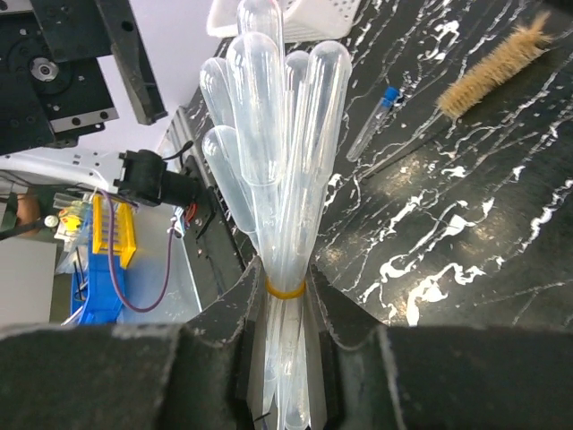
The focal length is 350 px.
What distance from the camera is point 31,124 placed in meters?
0.242

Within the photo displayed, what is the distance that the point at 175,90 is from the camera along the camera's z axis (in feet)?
2.785

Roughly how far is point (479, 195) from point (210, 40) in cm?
71.9

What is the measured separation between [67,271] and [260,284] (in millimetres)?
1134

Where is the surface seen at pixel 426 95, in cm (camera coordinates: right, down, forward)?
(13.6, -12.3, 34.7)

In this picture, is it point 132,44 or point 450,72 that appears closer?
point 132,44

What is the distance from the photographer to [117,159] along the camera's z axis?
1.872 feet

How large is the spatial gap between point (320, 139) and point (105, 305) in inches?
36.27

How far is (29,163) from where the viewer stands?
0.518m

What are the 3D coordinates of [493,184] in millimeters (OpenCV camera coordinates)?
(165, -27, 282)

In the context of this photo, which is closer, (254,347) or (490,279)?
(254,347)

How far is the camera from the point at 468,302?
0.279 m

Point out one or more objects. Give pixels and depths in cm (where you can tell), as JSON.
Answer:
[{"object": "tan bristle brush", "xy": [497, 67], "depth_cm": 27.9}, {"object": "yellow rubber band", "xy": [285, 295]}]

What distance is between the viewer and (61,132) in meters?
0.257

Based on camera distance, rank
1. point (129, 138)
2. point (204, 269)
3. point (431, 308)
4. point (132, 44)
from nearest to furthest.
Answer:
point (132, 44), point (431, 308), point (204, 269), point (129, 138)

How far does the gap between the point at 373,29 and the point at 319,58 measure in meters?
0.393

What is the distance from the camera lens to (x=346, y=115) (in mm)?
427

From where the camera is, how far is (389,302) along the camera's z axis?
33.1 centimetres
